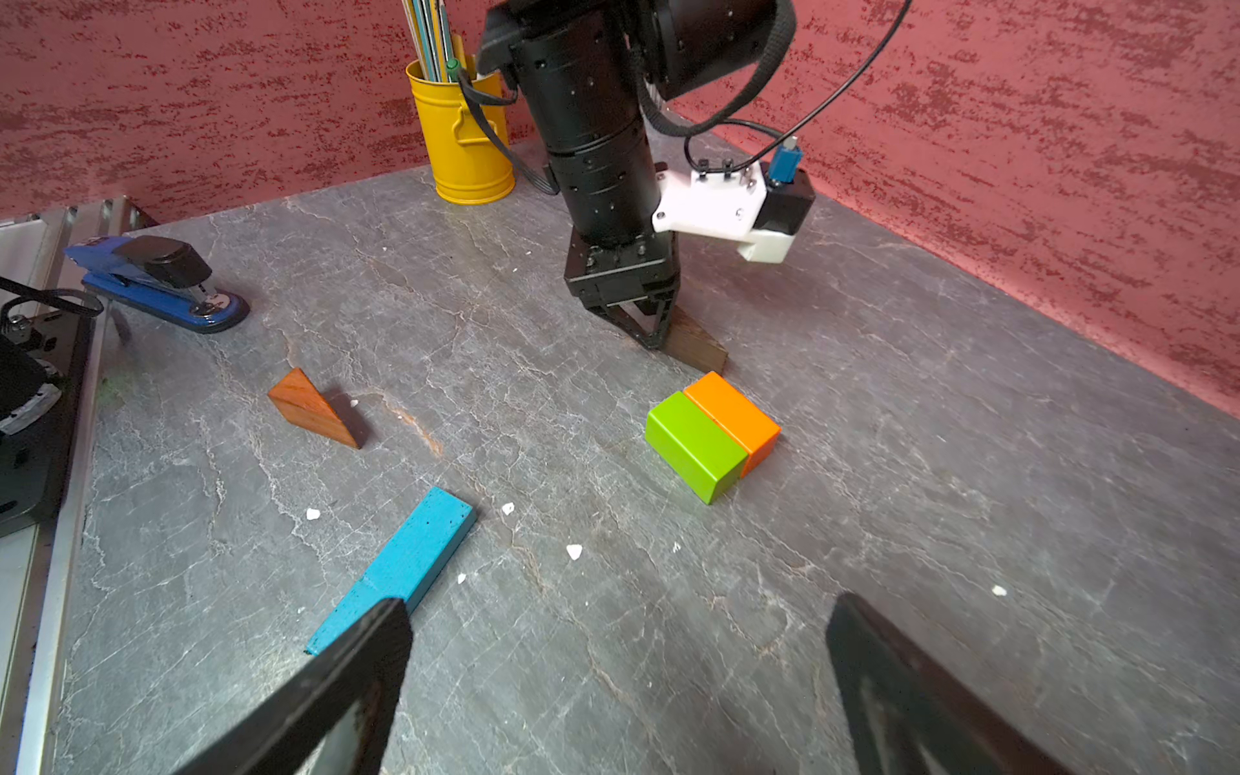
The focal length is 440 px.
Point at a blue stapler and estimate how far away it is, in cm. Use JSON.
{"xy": [152, 272], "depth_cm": 32.6}
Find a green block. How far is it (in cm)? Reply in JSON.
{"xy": [691, 442], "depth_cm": 26.8}
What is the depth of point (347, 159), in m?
0.582
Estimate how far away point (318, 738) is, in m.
0.068
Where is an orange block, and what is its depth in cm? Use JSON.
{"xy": [733, 413], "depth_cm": 28.3}
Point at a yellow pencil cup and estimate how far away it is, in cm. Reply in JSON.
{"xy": [471, 170], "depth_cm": 47.4}
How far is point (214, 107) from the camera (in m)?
0.483
